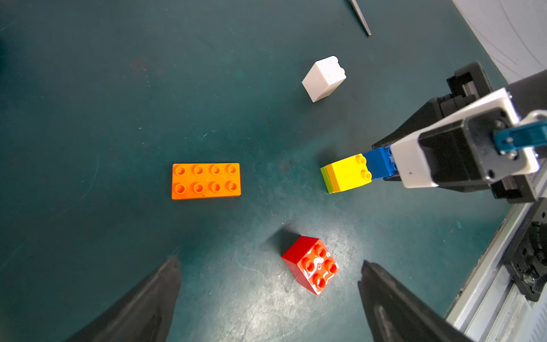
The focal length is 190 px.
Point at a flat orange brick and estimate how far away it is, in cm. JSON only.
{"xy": [206, 180], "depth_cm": 18.6}
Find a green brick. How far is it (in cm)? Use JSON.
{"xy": [328, 181], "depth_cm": 22.6}
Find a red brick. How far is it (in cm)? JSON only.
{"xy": [310, 263], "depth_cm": 16.6}
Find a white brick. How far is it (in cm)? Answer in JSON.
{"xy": [323, 78], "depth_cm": 23.0}
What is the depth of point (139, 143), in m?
0.183
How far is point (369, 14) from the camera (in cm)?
34.9
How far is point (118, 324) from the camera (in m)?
0.060
